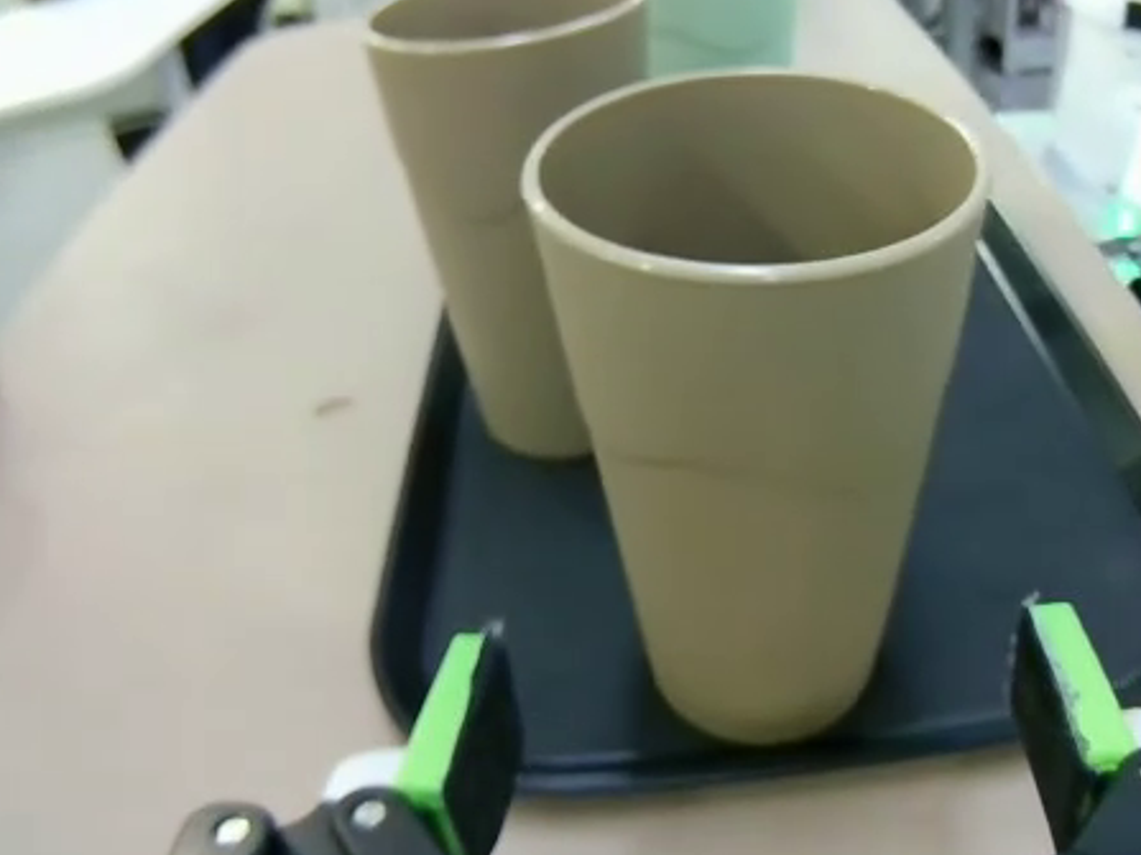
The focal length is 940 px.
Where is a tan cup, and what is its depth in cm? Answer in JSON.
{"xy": [759, 233], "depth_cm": 22.5}
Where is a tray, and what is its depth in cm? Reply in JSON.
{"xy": [504, 539], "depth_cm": 30.4}
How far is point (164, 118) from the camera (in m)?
1.062
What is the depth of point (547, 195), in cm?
17.8
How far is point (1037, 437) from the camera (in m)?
0.329
